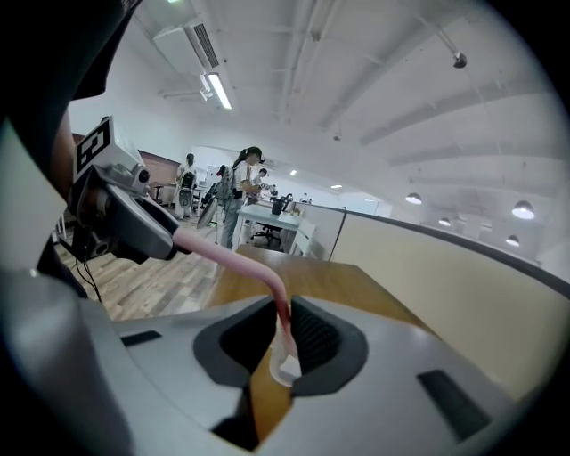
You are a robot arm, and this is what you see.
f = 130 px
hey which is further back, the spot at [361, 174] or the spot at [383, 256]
The spot at [361, 174].
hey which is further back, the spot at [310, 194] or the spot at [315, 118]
The spot at [310, 194].
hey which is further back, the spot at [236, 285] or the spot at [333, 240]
The spot at [333, 240].
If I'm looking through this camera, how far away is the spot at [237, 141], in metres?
Roughly 3.59 m.
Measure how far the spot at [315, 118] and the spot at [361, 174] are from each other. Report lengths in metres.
Roughly 2.25 m.
